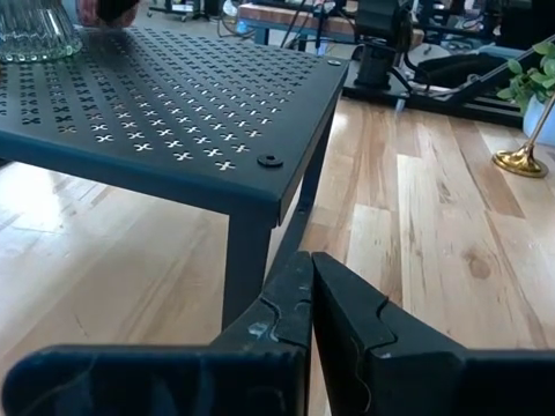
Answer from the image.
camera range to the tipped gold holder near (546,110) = 46.0 cm
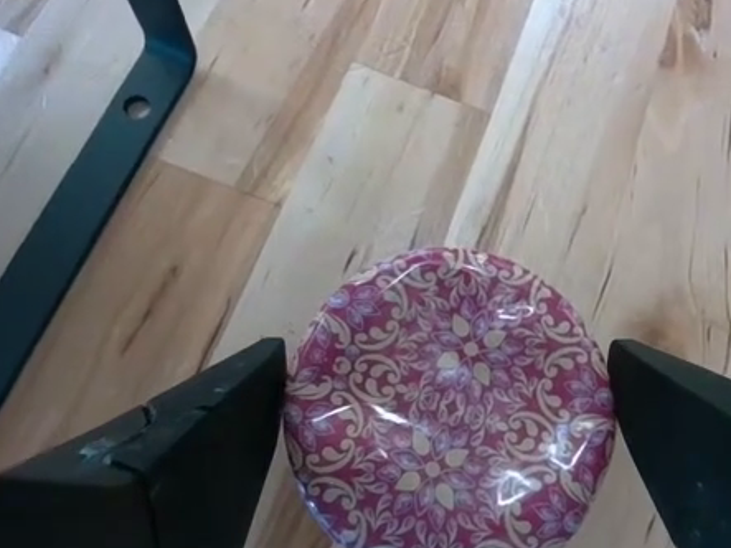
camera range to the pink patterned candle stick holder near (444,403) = 9.1 cm
